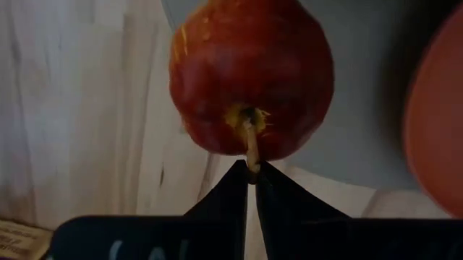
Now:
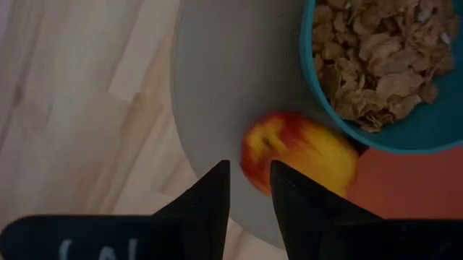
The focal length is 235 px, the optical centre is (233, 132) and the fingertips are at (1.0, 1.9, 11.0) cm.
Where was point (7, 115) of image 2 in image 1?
[14, 75]
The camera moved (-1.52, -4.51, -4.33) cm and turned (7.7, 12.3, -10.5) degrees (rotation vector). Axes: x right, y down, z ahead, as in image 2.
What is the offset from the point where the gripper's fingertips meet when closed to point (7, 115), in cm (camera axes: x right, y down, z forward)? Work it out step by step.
Same point in image 1: (14, 75)
Lens distortion: small
With the camera's turn undone = (14, 75) rotated by (-7.7, -12.3, 10.5) degrees = (-76, 45)
Shift in x = -76 - 7 = -83 px
Pixels from centre = -76 - 233 = -309 px
Depth = (focal length * move right - pixels from centre * move ahead) / shift = (235 * (-1.52) - (-309) * (-4.33)) / (-83) = (-357.2 - 1337.97) / (-83) = -1695.17 / (-83) = 20.4 cm
Right of the camera ≈ -19.9 cm
Down from the camera ≈ -1.5 cm
From the fingertips = (right, down, depth) - fingertips = (-19.9, -1.5, 20.4) - (1.0, 1.9, 11.0) = (-20.9, -3.4, 9.4) cm
Is that point where the fingertips would close? no
